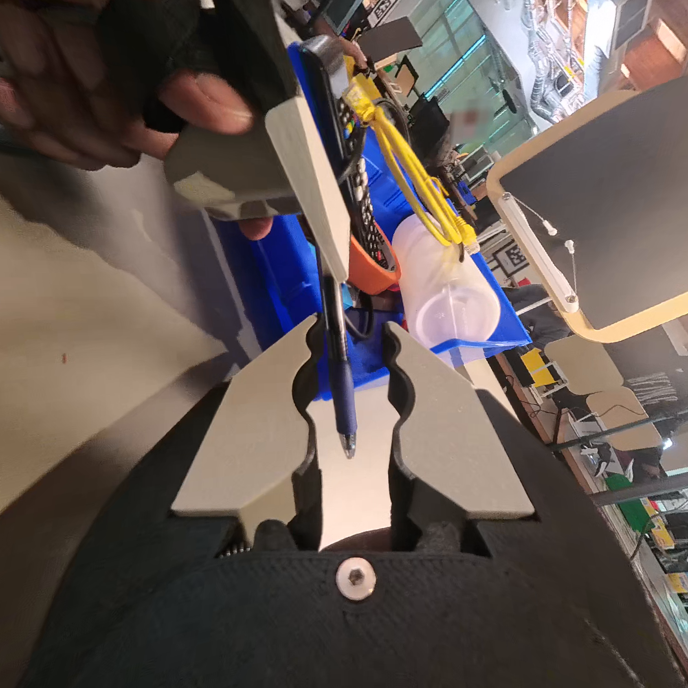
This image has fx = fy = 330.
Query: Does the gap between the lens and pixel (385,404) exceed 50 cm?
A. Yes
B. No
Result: B.
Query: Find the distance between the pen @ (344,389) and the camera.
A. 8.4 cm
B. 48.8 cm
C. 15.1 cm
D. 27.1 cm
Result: C.
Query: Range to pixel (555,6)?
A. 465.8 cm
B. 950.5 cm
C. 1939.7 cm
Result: A.
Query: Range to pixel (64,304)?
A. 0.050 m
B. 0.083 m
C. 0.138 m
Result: C.
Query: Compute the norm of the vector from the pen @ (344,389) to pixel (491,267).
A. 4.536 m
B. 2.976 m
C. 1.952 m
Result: B.
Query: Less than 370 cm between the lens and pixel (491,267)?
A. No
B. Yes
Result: B.
